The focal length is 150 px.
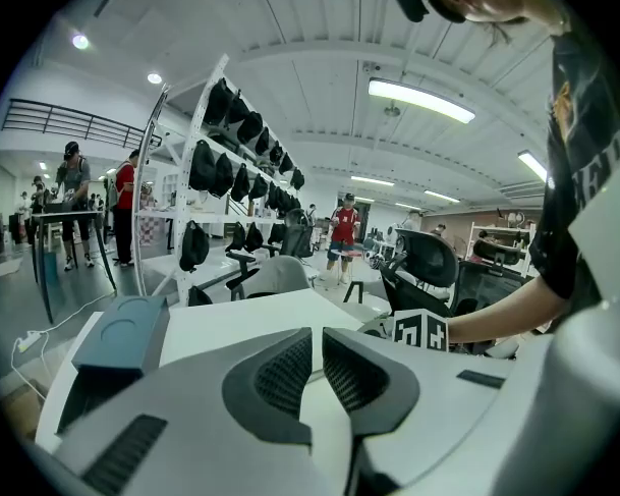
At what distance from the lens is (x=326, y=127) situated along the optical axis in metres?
2.573

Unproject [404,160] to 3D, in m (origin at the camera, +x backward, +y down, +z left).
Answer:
(-2.927, -2.032, -2.157)

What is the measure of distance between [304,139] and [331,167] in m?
1.554

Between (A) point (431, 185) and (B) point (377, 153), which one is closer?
(B) point (377, 153)

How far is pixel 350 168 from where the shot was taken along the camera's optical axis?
397.5cm

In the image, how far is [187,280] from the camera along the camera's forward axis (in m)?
0.730

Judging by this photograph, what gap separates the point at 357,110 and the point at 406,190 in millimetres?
2939

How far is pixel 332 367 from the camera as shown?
0.085 metres

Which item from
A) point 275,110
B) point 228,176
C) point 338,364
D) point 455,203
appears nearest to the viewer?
point 338,364

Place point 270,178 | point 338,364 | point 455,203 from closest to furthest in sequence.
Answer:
point 338,364 → point 270,178 → point 455,203

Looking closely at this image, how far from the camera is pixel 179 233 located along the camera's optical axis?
2.109ft

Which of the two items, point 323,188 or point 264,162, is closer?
point 264,162

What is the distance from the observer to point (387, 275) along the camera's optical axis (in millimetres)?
559

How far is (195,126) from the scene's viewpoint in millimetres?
571

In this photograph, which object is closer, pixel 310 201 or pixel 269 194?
pixel 269 194

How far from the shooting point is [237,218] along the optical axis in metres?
1.129

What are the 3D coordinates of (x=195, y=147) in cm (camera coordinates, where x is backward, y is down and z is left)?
(-60.7, -51.7, 58.5)

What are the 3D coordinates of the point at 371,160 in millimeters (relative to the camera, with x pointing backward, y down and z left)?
(-3432, -2222, -1524)

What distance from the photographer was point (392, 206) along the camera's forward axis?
411.0cm

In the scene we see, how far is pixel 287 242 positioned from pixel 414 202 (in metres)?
4.513

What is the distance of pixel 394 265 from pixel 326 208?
159.28 inches

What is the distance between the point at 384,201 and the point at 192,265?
4.629 m

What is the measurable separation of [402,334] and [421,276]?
0.388 m
